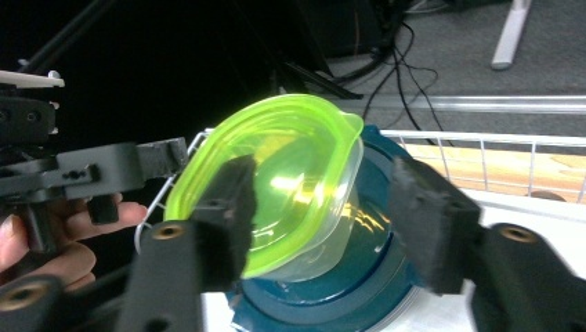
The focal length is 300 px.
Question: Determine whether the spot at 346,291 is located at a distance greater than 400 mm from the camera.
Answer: no

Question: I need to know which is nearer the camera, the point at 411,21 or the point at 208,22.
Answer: the point at 208,22

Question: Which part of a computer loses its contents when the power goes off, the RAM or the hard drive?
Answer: The RAM

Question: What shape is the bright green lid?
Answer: Rectangular with rounded corners

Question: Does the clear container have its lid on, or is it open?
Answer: Lid on

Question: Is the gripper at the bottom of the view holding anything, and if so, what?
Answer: It doesn't appear to be gripping anything, though its open jaws are near a clear container and a teal item.

